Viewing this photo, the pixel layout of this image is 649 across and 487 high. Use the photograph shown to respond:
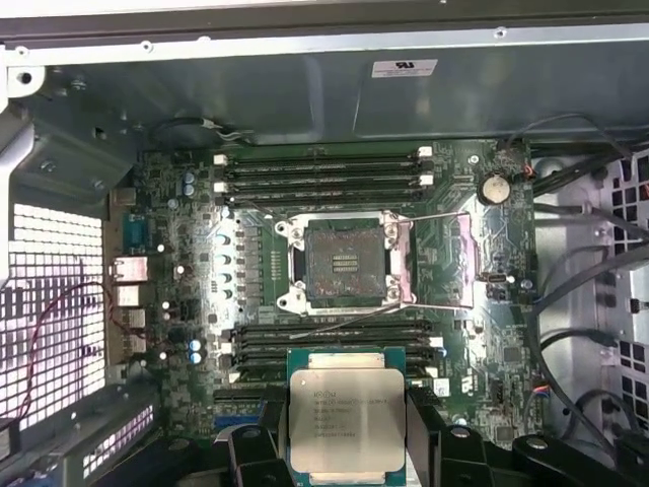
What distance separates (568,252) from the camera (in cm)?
31.4

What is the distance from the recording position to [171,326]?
11.95 inches

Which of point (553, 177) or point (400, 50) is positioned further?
point (553, 177)

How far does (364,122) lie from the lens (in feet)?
0.890

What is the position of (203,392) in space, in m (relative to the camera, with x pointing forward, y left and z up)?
(0.302, 0.092, -0.109)

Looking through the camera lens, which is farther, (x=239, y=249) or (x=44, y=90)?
(x=239, y=249)

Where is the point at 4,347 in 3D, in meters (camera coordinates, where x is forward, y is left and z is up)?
(0.184, 0.149, -0.046)

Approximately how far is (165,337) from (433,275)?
20.8cm

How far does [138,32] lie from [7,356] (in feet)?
0.517

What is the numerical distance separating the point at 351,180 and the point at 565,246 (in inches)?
7.00

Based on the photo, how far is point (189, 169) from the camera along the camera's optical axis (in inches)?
12.17

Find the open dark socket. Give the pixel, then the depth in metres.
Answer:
[345, 264], 0.300 metres

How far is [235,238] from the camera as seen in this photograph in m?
0.306

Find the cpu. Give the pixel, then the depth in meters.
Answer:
(347, 418), 0.144 meters

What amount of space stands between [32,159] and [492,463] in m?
0.212

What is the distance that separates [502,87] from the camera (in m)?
0.218

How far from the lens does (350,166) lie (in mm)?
304

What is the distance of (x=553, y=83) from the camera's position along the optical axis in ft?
0.698
